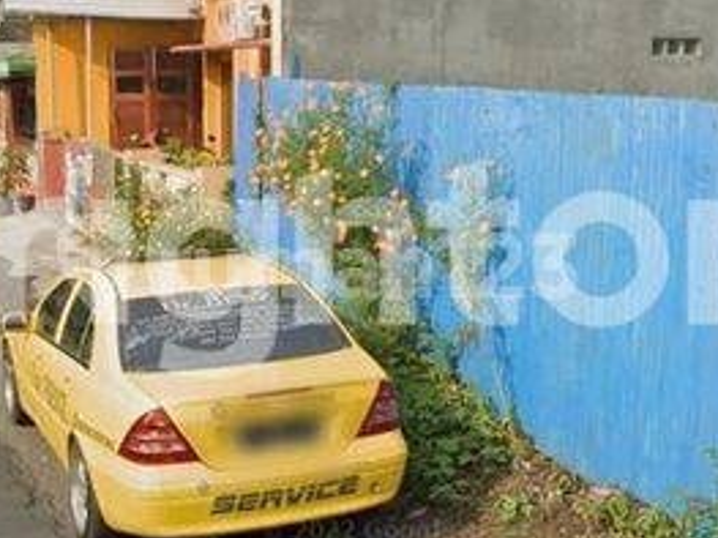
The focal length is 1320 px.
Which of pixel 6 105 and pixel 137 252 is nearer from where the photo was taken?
pixel 137 252

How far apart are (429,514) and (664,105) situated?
2.59 metres

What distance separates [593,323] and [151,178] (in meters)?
9.87

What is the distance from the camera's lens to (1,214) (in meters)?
24.0

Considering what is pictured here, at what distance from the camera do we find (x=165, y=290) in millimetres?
7597

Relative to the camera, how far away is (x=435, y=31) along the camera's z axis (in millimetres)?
15850

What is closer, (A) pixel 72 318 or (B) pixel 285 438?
(B) pixel 285 438

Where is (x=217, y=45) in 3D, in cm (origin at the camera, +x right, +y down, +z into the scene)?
(-203, -318, 1870)

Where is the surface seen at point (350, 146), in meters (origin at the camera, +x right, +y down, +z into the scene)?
(-0.06, -0.90, 9.66)

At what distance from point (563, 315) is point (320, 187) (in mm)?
2551

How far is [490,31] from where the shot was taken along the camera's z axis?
15965mm

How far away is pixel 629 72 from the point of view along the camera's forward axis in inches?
647

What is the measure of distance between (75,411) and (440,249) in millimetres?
2756

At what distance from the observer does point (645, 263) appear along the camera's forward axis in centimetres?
678

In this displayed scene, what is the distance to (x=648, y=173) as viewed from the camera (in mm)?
6855

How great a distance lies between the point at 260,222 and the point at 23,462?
4.13 meters

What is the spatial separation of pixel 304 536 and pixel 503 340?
1893mm

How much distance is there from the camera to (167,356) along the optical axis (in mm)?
6964

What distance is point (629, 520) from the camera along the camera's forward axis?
21.9 ft

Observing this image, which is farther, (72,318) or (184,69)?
(184,69)

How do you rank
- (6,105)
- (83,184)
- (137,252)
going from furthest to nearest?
(6,105) → (83,184) → (137,252)

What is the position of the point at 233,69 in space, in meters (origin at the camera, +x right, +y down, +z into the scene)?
(-1.97, -3.12, 20.59)

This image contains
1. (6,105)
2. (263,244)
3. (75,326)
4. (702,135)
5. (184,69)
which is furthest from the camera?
(6,105)
